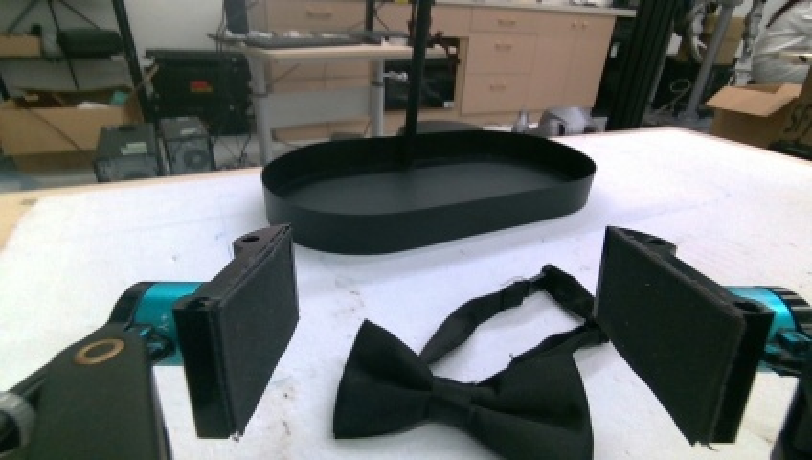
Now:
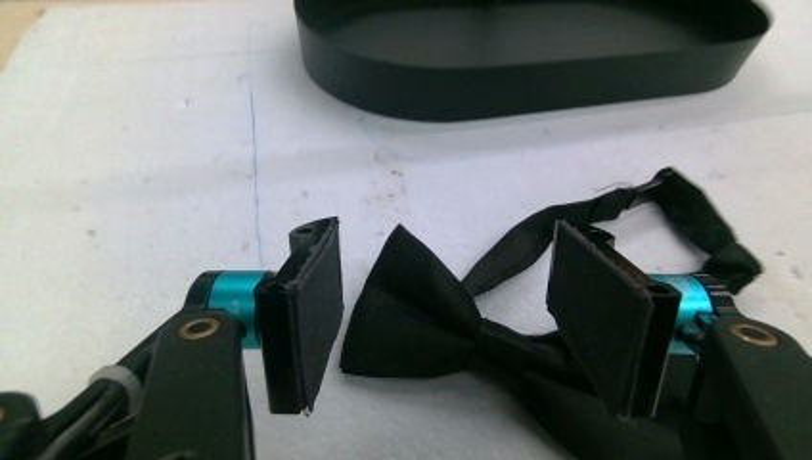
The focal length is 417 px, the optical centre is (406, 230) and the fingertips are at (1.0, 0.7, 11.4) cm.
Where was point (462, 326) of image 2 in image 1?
[420, 382]
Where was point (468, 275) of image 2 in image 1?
[421, 352]
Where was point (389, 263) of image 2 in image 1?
[361, 349]
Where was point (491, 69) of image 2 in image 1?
[415, 212]
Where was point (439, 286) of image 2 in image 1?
[400, 356]
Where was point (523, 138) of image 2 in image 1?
[446, 258]
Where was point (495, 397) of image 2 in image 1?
[454, 437]
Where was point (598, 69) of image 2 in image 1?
[490, 205]
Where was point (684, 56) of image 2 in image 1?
[551, 191]
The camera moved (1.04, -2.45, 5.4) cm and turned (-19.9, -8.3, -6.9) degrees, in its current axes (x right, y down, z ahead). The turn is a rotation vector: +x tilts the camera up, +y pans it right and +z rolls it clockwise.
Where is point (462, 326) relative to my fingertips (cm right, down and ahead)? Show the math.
Same point in image 1: (420, 382)
Lens distortion: small
Corrected for the turn = (420, 382) rotated by (19.9, 8.3, 6.9) degrees = (470, 236)
Disparity in y = 236 - 326 = -90 px
Pixels from centre = 236 - 230 = 6 px
Depth = (focal length * move down - pixels from centre * move ahead) / disparity = (417 * (-2.45) - 6 * 5.4) / (-90) = (-1021.65 - 32.4) / (-90) = -1054.05 / (-90) = 11.7 cm
Right of the camera = (x - centre x) * depth / focal length = (462 - 406) * 11.7 / 417 = 1.6 cm
Down from the camera = (y - centre y) * depth / focal length = (326 - 230) * 11.7 / 417 = 2.7 cm
Offset = (right, down, depth) - fingertips = (1.6, 2.7, 11.7) - (1.0, 0.7, 11.4) = (0.6, 2.0, 0.3) cm
Between the fingers? no
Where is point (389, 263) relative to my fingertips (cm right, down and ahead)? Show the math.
Same point in image 1: (361, 349)
Lens distortion: small
Corrected for the turn = (361, 349) rotated by (19.9, 8.3, 6.9) degrees = (418, 198)
Disparity in y = 198 - 263 = -65 px
Pixels from centre = 198 - 230 = -32 px
Depth = (focal length * move down - pixels from centre * move ahead) / disparity = (417 * (-2.45) - (-32) * 5.4) / (-65) = (-1021.65 - (-172.8)) / (-65) = -848.85 / (-65) = 13.1 cm
Right of the camera = (x - centre x) * depth / focal length = (389 - 406) * 13.1 / 417 = -0.5 cm
Down from the camera = (y - centre y) * depth / focal length = (263 - 230) * 13.1 / 417 = 1.0 cm
Offset = (right, down, depth) - fingertips = (-0.5, 1.0, 13.1) - (1.0, 0.7, 11.4) = (-1.5, 0.3, 1.7) cm
Between the fingers? maybe
